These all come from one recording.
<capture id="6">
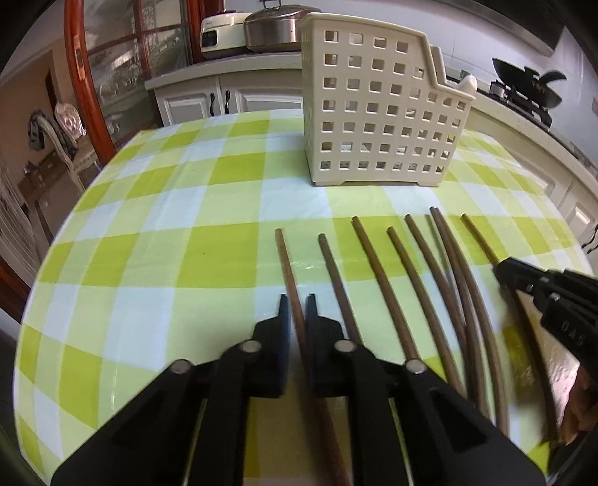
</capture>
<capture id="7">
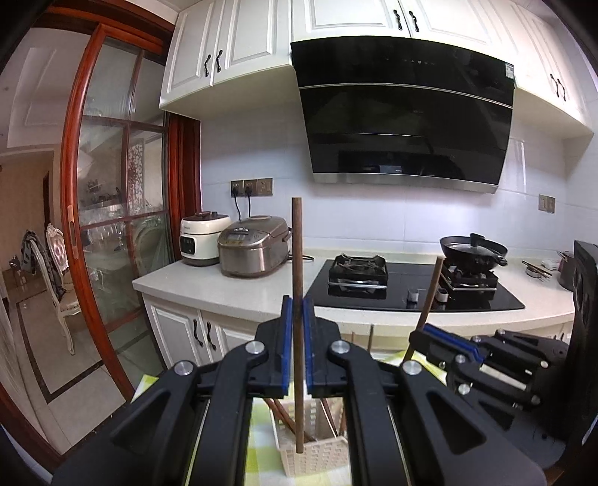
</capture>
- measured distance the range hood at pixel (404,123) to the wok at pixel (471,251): 532mm.
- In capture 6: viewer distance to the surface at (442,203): 192mm.
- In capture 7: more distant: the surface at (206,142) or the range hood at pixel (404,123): The surface at (206,142).
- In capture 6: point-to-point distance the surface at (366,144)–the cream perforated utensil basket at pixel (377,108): 35mm.
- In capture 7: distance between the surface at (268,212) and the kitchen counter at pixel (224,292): 567mm.
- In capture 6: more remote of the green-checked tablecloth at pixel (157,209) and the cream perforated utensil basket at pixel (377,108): The green-checked tablecloth.
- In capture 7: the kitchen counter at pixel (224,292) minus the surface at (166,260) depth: -510mm.
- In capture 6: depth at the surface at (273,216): 180mm.
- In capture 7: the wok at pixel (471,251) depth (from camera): 647mm.
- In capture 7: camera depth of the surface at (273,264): 933mm.
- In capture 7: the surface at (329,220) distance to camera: 1133mm.
